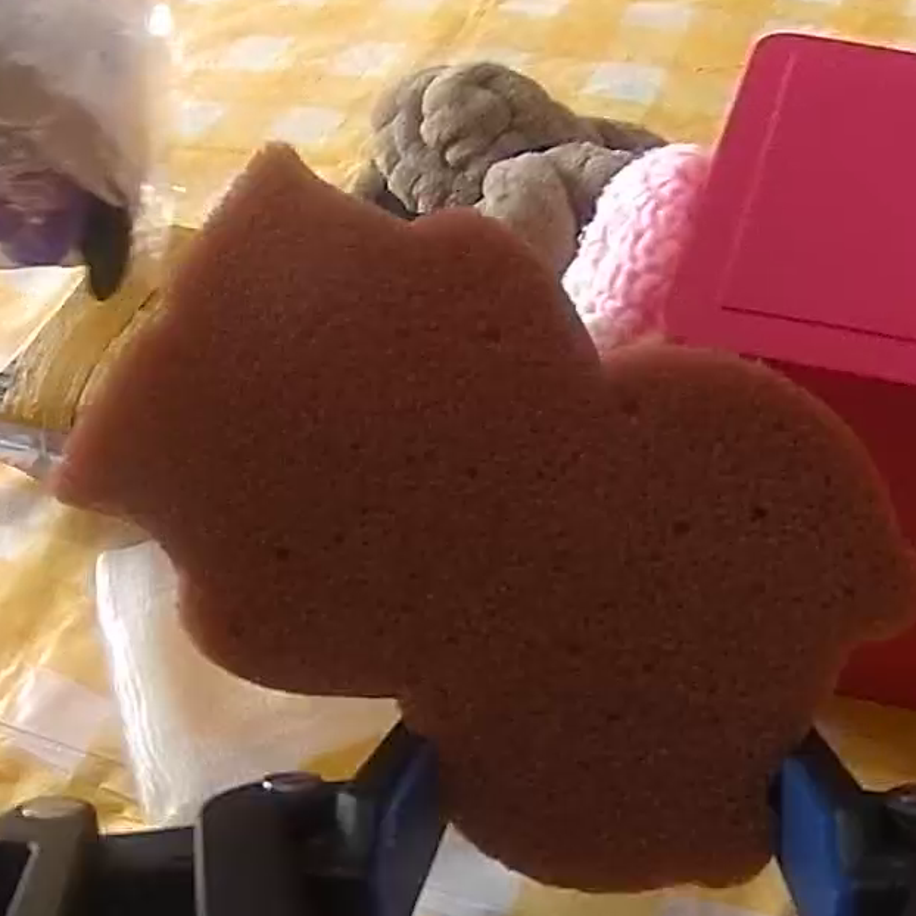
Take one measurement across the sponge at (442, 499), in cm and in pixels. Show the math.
Actual size ≈ 8.8 cm
Edge pixels: (150, 323), (812, 723)
Apparent size = sqrt((812 - 150)^2 + (723 - 323)^2) = 773 px
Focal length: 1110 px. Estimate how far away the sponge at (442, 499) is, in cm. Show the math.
Distance = focal length * actual size / apparent size = 1110 * 8.8 / 773 = 12.6 cm
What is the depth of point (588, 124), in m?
0.38
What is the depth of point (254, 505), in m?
0.12
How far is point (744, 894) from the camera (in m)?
0.24
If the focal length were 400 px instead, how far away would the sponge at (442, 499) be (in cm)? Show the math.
Distance = focal length * actual size / apparent size = 400 * 8.8 / 773 = 4.6 cm
